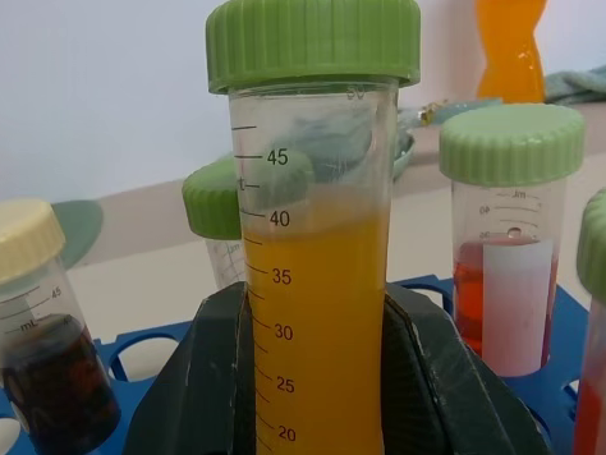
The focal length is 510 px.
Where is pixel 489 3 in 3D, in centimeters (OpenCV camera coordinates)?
(17.2, -20.8, 49.3)

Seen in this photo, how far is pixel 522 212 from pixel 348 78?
8.2cm

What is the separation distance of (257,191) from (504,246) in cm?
8.7

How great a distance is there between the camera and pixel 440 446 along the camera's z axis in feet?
0.199

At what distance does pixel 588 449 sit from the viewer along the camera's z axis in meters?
0.102

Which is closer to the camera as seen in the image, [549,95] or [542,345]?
[542,345]

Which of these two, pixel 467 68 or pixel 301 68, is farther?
pixel 467 68

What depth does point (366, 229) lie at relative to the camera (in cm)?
8.2

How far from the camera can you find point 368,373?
87mm

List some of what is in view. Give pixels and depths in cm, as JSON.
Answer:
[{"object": "dark tube", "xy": [49, 361], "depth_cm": 14.2}, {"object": "yellow tube", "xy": [315, 331], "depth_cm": 8.3}]

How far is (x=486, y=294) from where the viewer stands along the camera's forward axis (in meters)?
0.151

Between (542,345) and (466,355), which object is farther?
(542,345)

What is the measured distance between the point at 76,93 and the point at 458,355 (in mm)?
537

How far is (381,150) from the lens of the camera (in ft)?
0.267

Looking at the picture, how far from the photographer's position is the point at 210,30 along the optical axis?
0.252 feet

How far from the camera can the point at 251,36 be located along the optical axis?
0.072 metres

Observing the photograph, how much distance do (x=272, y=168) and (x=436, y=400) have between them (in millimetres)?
41

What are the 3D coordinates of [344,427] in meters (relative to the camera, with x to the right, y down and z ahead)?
(0.007, 0.035, 0.087)
